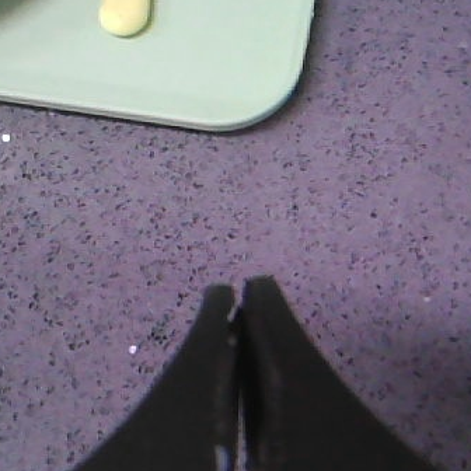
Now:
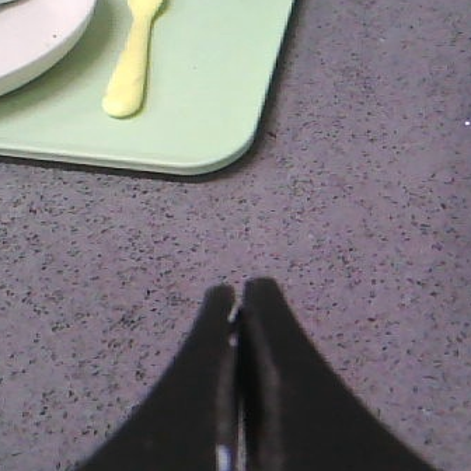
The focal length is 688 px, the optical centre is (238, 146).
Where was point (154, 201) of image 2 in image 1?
[178, 162]
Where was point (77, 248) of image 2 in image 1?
[88, 232]
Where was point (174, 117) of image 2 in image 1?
[194, 33]
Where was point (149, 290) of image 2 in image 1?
[181, 294]
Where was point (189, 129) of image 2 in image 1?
[215, 54]
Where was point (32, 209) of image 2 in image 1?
[26, 173]
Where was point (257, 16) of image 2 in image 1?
out of view
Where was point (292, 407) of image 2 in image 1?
on the gripper
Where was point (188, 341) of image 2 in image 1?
on the gripper
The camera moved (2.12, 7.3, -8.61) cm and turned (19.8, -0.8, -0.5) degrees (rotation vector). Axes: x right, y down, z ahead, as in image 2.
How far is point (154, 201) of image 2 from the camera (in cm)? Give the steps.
In image 1: (178, 162)
Lens distortion: small
Corrected for the turn = (178, 162) rotated by (-19.8, 0.8, 0.5) degrees = (183, 411)
Shift in y = 411 - 201 = 210 px
Pixels from centre = 411 - 146 = 265 px
Depth = (focal length × move down - pixels from centre × move ahead) / shift = (688 × 7.3 - 265 × (-8.61)) / 210 = (5022.4 - (-2281.65)) / 210 = 7304.05 / 210 = 34.8 cm
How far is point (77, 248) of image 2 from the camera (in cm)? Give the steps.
In image 1: (88, 232)
Lens distortion: small
Corrected for the turn = (88, 232) rotated by (-19.8, 0.8, 0.5) degrees = (80, 493)
Shift in y = 493 - 248 = 245 px
Pixels from centre = 493 - 146 = 347 px
Depth = (focal length × move down - pixels from centre × move ahead) / shift = (688 × 7.3 - 347 × (-8.61)) / 245 = (5022.4 - (-2987.67)) / 245 = 8010.07 / 245 = 32.7 cm
